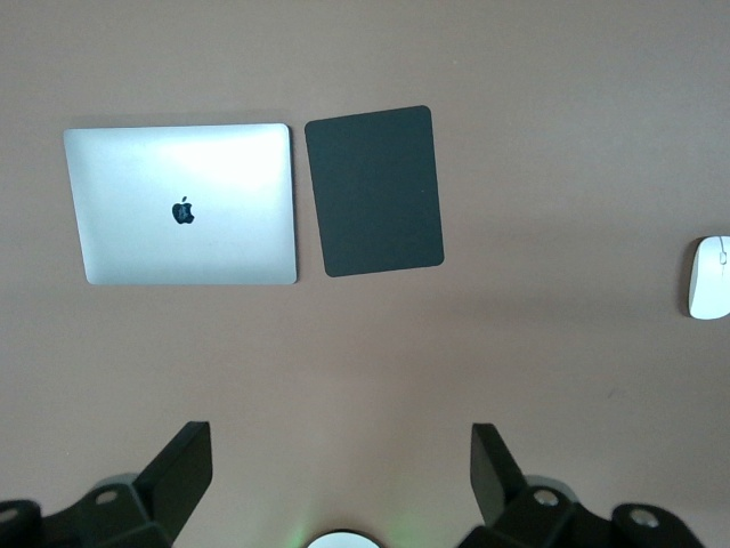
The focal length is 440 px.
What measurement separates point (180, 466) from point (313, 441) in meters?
0.58

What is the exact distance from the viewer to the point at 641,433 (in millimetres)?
649

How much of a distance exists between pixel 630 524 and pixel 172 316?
2.115 feet

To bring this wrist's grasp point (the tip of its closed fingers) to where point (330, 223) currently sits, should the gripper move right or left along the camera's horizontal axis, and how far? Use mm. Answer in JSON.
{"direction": "left", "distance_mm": 42}

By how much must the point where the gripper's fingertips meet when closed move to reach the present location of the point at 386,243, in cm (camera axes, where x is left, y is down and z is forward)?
(-3.4, -11.0, 43.8)

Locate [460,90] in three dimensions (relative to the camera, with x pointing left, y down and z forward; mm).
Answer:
(-115, -237, 555)

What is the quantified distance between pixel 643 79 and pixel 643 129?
60 millimetres

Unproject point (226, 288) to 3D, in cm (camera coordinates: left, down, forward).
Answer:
(20.2, 1.3, 62.7)

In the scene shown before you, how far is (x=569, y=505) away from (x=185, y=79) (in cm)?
62.6

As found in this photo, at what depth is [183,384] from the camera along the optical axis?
66.5 centimetres

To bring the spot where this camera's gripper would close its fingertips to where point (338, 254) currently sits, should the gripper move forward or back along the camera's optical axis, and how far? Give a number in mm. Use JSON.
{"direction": "forward", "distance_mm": 445}

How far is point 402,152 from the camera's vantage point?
574mm

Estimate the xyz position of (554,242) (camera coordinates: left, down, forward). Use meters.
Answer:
(-0.250, -0.049, 0.592)

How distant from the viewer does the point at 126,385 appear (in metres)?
0.67

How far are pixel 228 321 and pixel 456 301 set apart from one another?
32.7cm

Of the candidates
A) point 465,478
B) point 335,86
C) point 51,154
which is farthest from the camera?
point 465,478

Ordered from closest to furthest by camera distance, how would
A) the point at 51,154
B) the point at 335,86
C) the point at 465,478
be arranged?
the point at 335,86
the point at 51,154
the point at 465,478

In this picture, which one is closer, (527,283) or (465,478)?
(527,283)

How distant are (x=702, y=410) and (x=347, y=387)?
517 millimetres

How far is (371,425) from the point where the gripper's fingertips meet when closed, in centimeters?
52.6

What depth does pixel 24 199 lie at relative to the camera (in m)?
0.61

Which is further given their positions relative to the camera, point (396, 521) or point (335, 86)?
point (396, 521)

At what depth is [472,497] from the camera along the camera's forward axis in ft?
2.25

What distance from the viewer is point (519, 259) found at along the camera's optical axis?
0.60 meters

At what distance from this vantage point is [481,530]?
0.09m

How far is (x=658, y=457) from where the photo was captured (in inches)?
25.83
